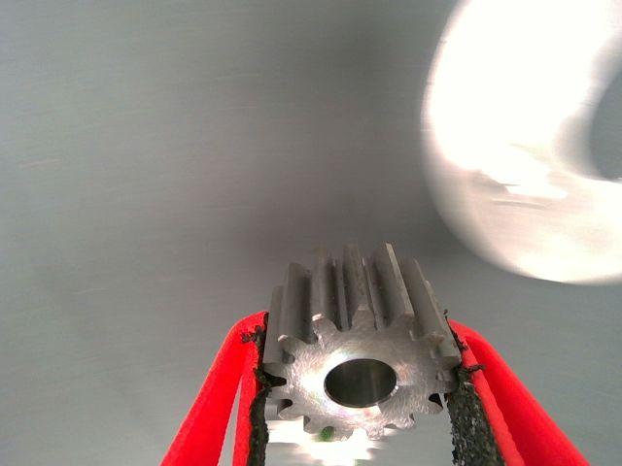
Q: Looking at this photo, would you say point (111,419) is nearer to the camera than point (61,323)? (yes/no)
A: no
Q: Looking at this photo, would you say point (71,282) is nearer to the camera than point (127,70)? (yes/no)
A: no
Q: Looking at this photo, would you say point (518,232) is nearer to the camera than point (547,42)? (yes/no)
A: no
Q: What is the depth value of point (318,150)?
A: 5.4 inches
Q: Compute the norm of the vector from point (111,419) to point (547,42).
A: 9.7 inches
